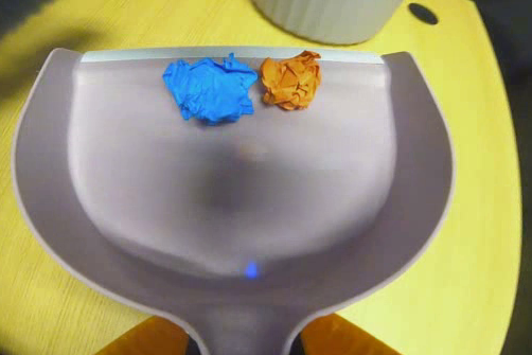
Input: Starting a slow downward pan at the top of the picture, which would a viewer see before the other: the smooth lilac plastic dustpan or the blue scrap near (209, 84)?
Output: The blue scrap.
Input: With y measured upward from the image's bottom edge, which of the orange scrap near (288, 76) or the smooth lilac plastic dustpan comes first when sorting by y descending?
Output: The orange scrap.
